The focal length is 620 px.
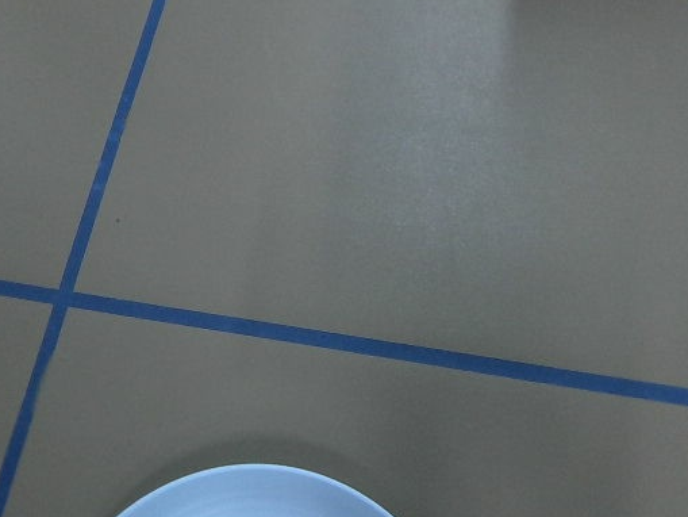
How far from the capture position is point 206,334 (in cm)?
38.6

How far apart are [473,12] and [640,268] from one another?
0.689 feet

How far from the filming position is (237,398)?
373mm

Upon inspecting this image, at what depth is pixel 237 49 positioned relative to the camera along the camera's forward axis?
449mm

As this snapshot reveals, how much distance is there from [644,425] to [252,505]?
224 mm

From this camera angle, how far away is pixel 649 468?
1.146ft

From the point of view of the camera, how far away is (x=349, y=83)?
434 millimetres

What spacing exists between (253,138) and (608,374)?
10.58 inches

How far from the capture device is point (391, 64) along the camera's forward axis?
0.44m

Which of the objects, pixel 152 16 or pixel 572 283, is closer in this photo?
pixel 572 283

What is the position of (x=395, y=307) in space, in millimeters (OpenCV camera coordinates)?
(31, 30, 385)

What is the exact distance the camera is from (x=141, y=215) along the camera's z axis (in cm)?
41.3

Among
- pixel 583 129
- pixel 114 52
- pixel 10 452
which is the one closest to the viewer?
pixel 10 452

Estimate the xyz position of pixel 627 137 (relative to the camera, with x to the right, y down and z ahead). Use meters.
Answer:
(0.184, -0.079, 0.410)

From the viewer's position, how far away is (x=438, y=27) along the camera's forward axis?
44.4 cm

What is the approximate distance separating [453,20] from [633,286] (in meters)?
0.22

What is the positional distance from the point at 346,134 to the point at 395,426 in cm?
19.3

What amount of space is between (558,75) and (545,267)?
0.14m

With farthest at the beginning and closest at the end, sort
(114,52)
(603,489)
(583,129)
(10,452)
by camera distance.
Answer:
(114,52)
(583,129)
(10,452)
(603,489)

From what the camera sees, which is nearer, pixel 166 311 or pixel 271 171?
pixel 166 311

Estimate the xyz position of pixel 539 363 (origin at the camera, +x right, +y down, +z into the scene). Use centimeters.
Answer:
(11.5, 6.2, 37.0)

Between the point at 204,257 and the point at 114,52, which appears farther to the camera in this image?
the point at 114,52

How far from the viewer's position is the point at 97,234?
41.0 cm
